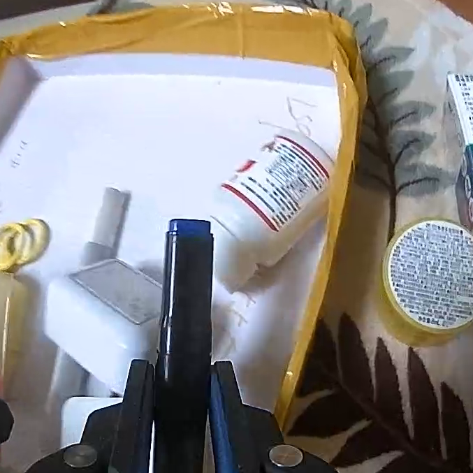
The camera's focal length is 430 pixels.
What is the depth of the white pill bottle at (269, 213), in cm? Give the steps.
Actual size ≈ 3.2 cm
Endpoints: (232, 176), (296, 241)
Size in pixels = √((296 − 232)² + (241 − 176)²) = 91 px
Depth = focal length × actual size ÷ size in pixels = 430 × 3.2 ÷ 91 = 15.1 cm
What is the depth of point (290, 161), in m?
0.14
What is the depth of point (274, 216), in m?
0.14
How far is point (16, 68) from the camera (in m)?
0.25
